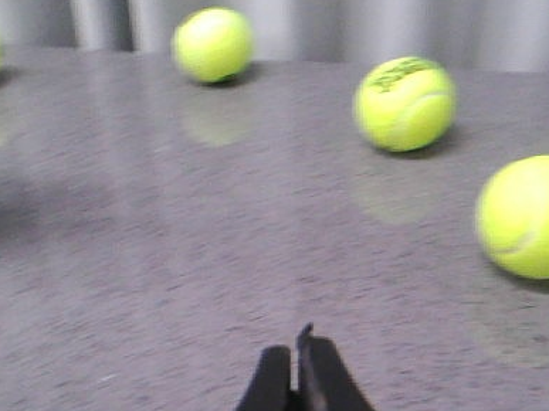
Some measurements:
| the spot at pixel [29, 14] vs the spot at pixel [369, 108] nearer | the spot at pixel [369, 108] |
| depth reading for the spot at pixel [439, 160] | 48.2 cm |
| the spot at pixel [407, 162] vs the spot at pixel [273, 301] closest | the spot at pixel [273, 301] |
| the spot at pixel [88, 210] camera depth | 45.7 cm |
